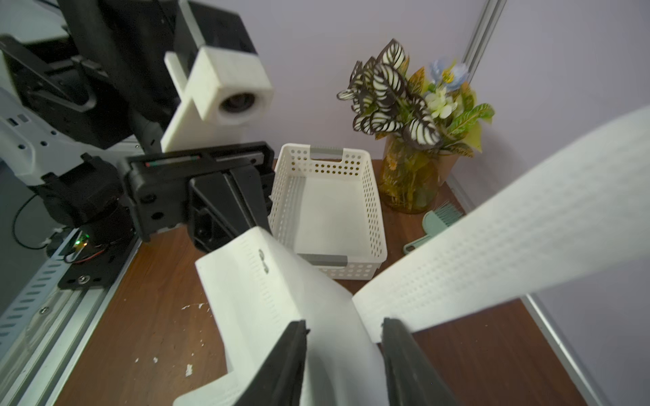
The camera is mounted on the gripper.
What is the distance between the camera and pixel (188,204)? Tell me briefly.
Maybe 6.1 in.
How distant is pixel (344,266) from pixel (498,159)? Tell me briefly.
~15.6 in
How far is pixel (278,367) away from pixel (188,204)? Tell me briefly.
Straight line: 5.1 in.
